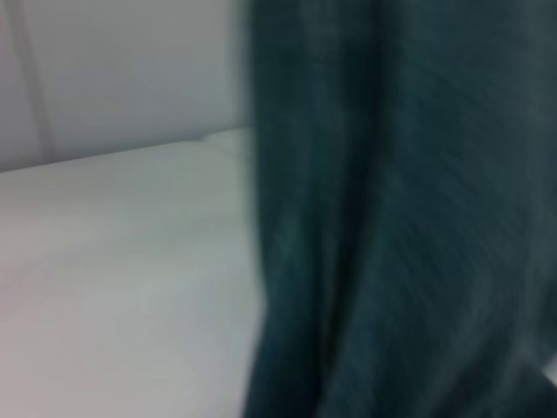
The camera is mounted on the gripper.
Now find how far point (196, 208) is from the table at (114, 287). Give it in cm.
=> 14.8 centimetres
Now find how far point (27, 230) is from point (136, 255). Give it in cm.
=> 11.4 centimetres
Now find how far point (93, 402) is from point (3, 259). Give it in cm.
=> 19.3 centimetres
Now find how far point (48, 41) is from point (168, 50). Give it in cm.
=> 13.6 centimetres
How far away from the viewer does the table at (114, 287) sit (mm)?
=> The depth is 367 millimetres.
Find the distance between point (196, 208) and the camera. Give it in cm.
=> The depth is 50.0 centimetres.
